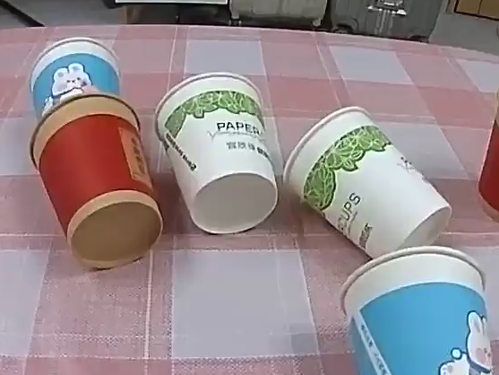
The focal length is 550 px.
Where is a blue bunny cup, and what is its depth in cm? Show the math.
Position in the image: (414, 305)
Edge pixels: (355, 365), (490, 350)
Span in pixels = √((490 − 355)² + (365 − 350)²) = 136 px
Actual span ≈ 5.9 cm
Depth = focal length × actual span ÷ span in pixels = 550 × 5.9 ÷ 136 = 23.9 cm
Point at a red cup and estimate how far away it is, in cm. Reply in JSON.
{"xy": [86, 147], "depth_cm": 28.4}
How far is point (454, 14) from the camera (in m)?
2.256
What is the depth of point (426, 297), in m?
0.233
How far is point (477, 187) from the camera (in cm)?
40.1
